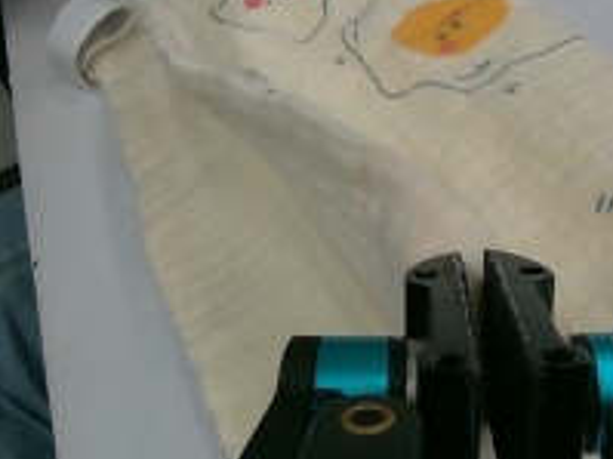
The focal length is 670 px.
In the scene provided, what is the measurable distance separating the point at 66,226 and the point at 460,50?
0.15 meters

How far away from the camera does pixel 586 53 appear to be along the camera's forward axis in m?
0.19

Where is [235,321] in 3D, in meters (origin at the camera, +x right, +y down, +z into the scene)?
(-0.019, 0.026, 0.186)

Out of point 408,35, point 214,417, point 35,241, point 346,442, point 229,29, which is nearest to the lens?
point 346,442

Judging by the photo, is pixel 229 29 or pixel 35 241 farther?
pixel 229 29

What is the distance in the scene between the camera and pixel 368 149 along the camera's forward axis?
0.17m

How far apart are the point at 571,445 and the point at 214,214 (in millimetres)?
160

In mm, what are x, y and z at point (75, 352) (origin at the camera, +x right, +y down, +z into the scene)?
(-67, 37, 205)

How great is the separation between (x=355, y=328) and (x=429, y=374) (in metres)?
0.09

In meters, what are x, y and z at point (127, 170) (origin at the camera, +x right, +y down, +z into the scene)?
(-0.063, -0.020, 0.255)

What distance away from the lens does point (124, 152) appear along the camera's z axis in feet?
0.86

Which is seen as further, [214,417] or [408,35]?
[408,35]

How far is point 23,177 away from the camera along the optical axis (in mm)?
281

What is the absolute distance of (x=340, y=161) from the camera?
0.18 metres

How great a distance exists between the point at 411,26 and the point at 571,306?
0.13 metres

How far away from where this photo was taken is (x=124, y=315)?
20.6 cm

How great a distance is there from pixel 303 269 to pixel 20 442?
0.690 ft

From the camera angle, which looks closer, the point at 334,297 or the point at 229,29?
the point at 334,297

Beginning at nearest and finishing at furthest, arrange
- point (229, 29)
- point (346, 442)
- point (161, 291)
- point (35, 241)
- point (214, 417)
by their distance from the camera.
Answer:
point (346, 442) → point (214, 417) → point (161, 291) → point (35, 241) → point (229, 29)

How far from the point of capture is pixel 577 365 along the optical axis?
72mm

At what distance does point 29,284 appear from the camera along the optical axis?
372mm

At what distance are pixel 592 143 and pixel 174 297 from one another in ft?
0.41

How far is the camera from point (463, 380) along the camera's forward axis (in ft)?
0.24
